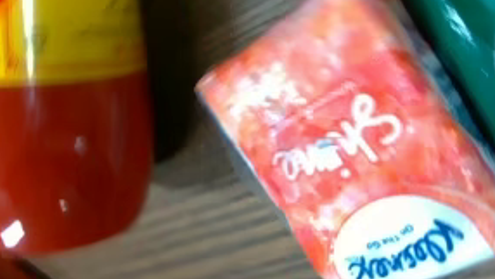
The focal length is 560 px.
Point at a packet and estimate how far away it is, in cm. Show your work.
Pixel: (383, 181)
Opposite edges: (280, 21), (447, 272)
Apparent size = √((447 − 280)² + (272 − 21)²) = 301 px
Physical size ≈ 7.2 cm
Depth = focal length × physical size ÷ apparent size = 560 × 7.2 ÷ 301 = 13.4 cm
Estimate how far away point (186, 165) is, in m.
0.196
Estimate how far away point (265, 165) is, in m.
0.146
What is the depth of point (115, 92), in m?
0.152
